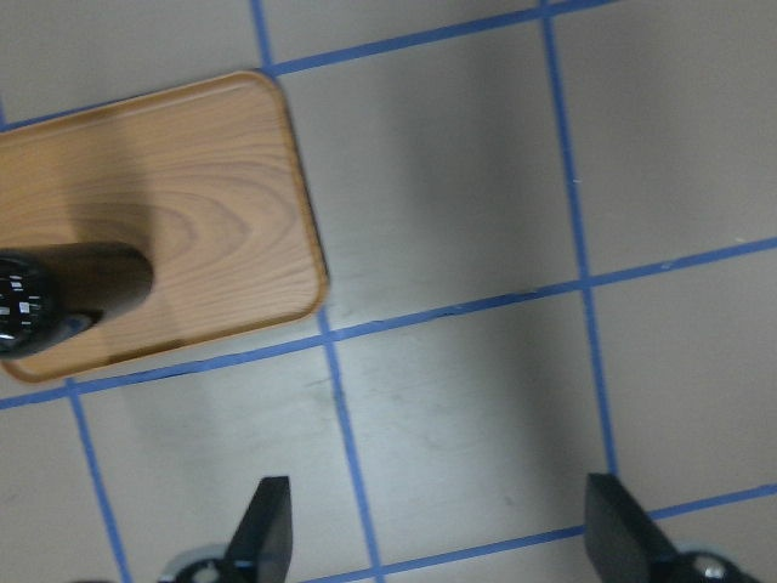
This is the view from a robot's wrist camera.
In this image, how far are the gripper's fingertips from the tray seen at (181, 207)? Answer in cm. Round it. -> Approximately 42 cm.
